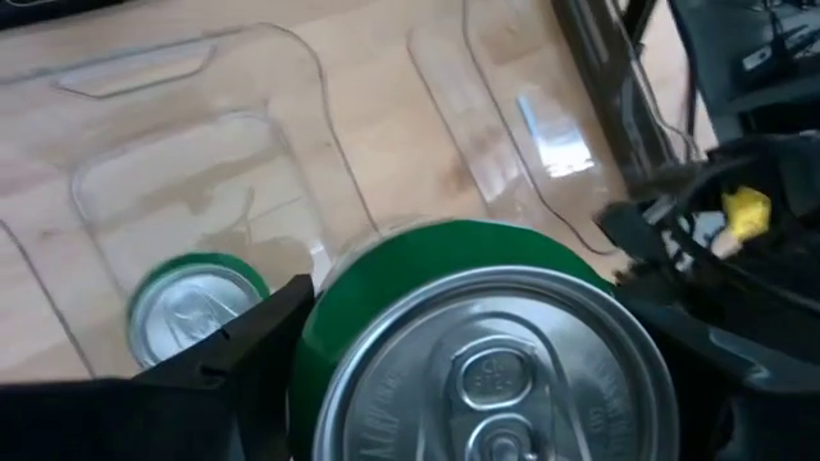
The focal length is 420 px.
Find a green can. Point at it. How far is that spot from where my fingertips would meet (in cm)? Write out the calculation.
Where the fingertips would meet: pixel (445, 299), depth ≈ 10.9 cm
Green can: pixel (493, 372), depth ≈ 6.9 cm
Ahead = object depth − fingertip depth = 6.9 − 10.9 = -4.0 cm
Right of the fingertips ≈ 0.4 cm
Down from the fingertips ≈ 0.5 cm
Straight-line distance = √(ahead² + right² + down²) = √((-4.0)² + 0.4² + 0.5²) = 4.1 cm
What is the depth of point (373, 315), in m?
0.066
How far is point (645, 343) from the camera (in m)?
0.069
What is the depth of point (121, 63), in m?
0.285
